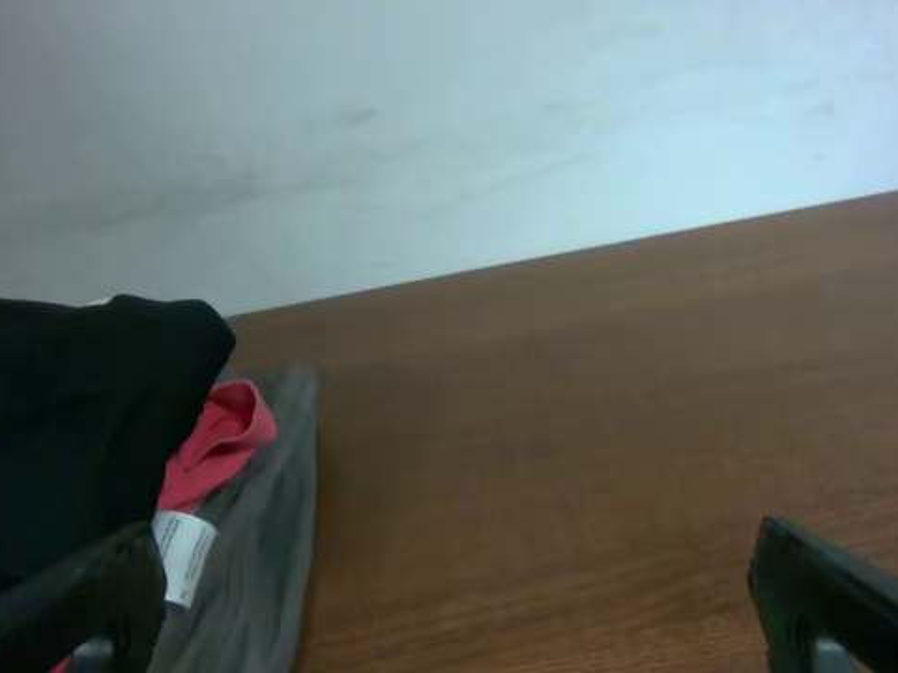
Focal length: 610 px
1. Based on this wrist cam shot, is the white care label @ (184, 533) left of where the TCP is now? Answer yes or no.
yes
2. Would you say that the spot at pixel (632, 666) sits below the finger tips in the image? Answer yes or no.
Yes.
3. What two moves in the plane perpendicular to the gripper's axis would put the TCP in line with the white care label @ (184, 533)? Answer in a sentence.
In the tool frame, pointing the fingers straight at the white care label @ (184, 533) calls for a shift of 4 in to the left and 4 in down.
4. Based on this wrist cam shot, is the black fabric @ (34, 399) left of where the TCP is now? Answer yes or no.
yes
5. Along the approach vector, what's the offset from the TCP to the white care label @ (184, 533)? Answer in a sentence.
Measured along the approach axis, the fingertips are short of the white care label @ (184, 533) by 4 in.
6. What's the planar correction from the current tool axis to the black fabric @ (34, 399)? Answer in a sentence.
The in-plane displacement from the gripper axis to the black fabric @ (34, 399) amounts to 6 in to the left and 2 in down.
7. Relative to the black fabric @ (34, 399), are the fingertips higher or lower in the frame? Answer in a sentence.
The fingertips are lower in the frame.
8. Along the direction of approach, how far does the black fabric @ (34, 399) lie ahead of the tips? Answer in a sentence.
The axial distance from the jaws to the black fabric @ (34, 399) is 5 in.
